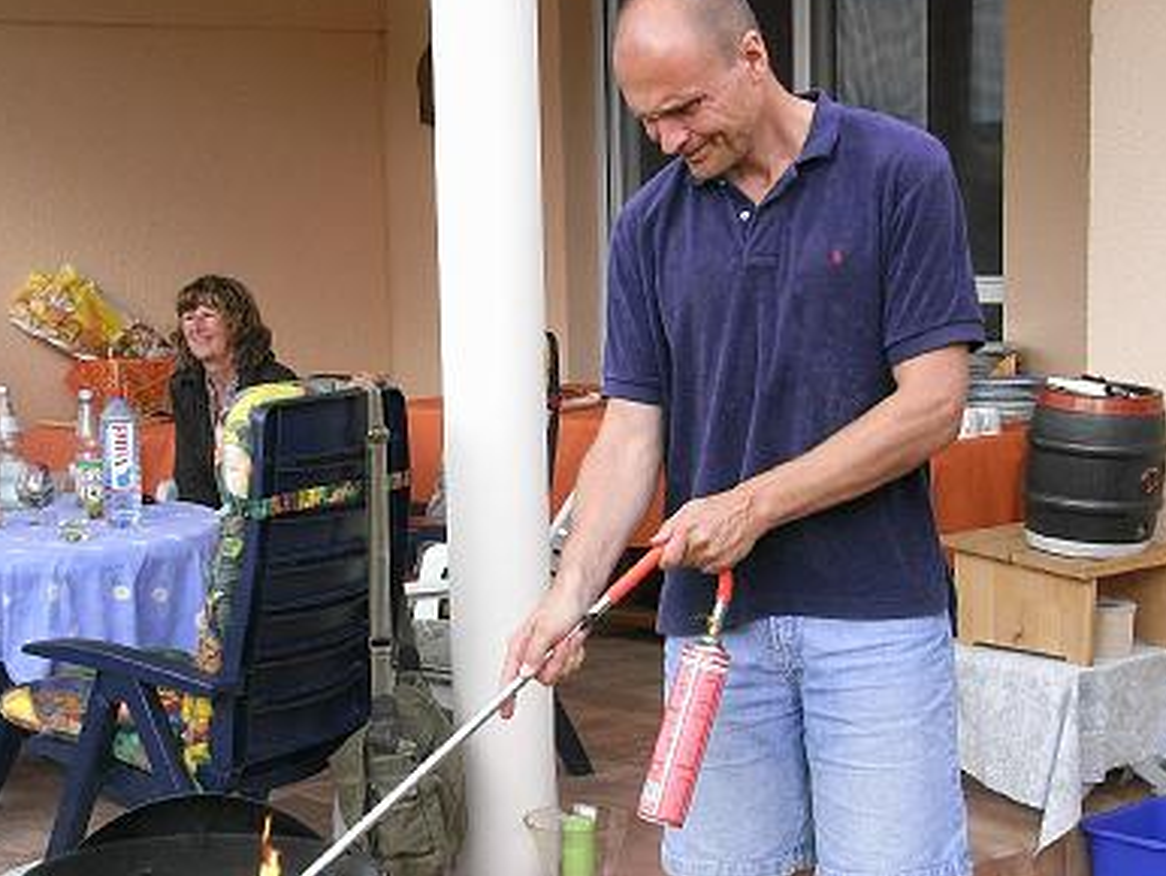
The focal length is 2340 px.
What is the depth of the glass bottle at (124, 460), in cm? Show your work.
Endpoints: (117, 395), (126, 526)
True size ≈ 29.5 cm
Apparent size = sqrt((126 - 117)^2 + (526 - 395)^2) = 131 px
Depth = focal length * true size / apparent size = 2340 * 29.5 / 131 = 526.9 cm
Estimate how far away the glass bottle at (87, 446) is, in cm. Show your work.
Endpoints: (83, 388), (89, 520)
True size ≈ 29.7 cm
Apparent size = sqrt((89 - 83)^2 + (520 - 388)^2) = 132 px
Depth = focal length * true size / apparent size = 2340 * 29.7 / 132 = 526.5 cm
